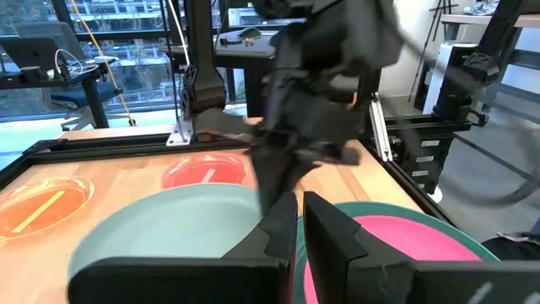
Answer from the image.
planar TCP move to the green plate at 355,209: 10cm right, then 14cm down
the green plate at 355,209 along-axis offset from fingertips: 23cm
